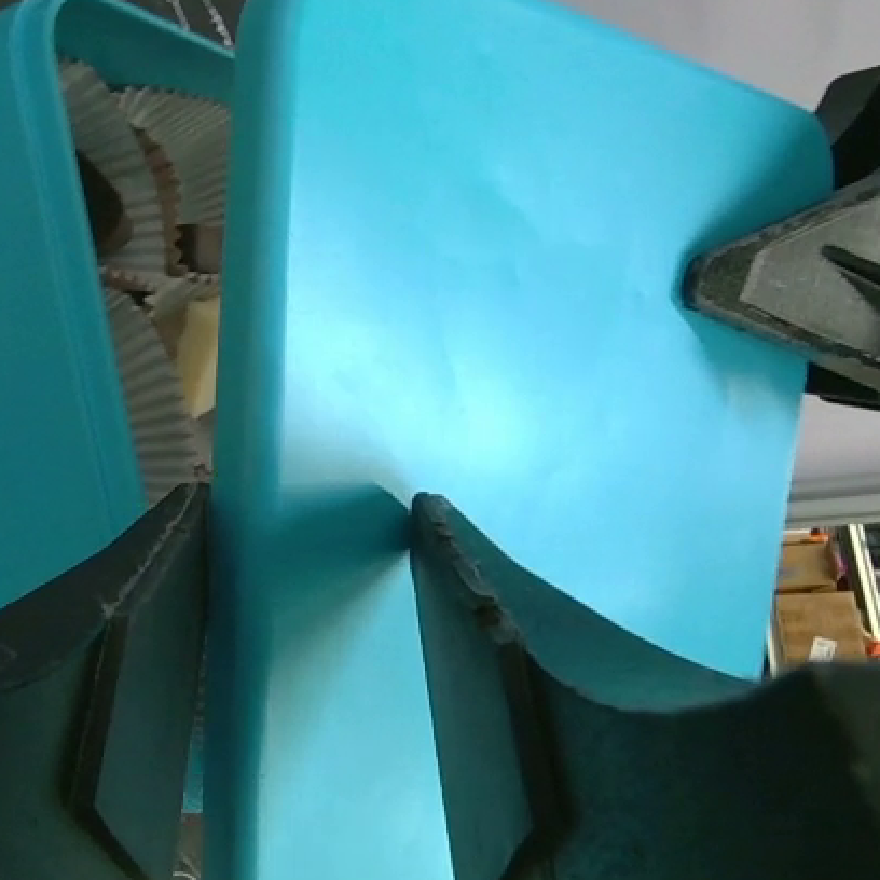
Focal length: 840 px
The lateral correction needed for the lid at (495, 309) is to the right.
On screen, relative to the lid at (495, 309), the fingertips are lower.
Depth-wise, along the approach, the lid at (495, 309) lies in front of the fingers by 3.7 centimeters.
